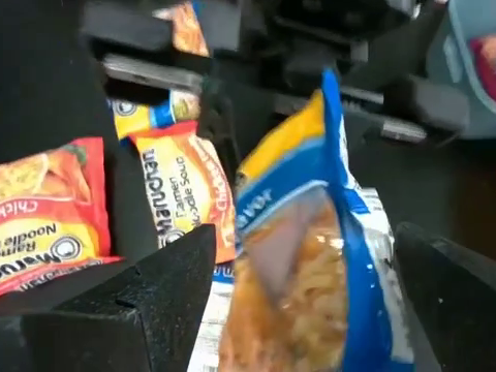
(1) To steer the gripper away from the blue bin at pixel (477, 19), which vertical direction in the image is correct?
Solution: down
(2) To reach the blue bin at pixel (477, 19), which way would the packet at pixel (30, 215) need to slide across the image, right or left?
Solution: right
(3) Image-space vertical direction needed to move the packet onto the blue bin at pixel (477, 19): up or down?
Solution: up
